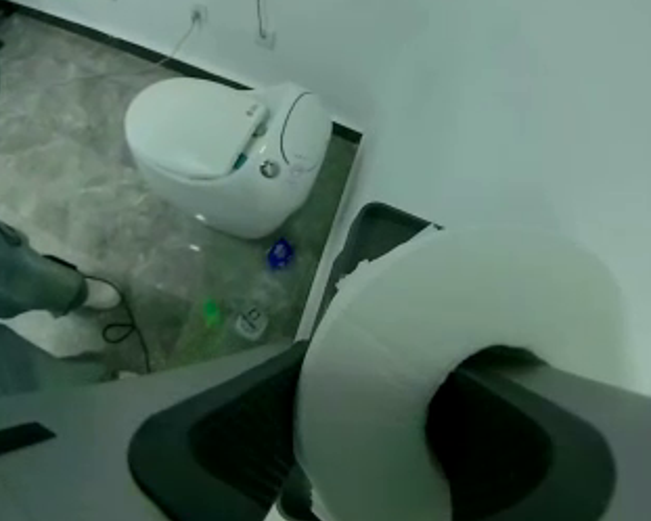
Prompt: Find out if the toilet paper roll at [375, 377] is farther than 2 inches from the camera
Response: yes

Prompt: How far does point [346, 459] lie from the point of view of this shot?
Response: around 3.6 inches

Prompt: Work out how far point [449, 291] is from the camera's viewpoint.
Response: around 3.1 inches

Prompt: Checking: how far is point [528, 321] from my camera right now?
Response: around 3.1 inches

Prompt: Could you check if point [507, 337] is closer to the camera than 2 inches?
Response: no

Prompt: Please report the distance between the lens and point [331, 358].
Response: around 3.4 inches

Prompt: Report the depth value at point [400, 327].
Response: around 3.2 inches

Prompt: distance from the toilet paper roll at [375, 377] to point [331, 358]?
Response: around 0.5 inches

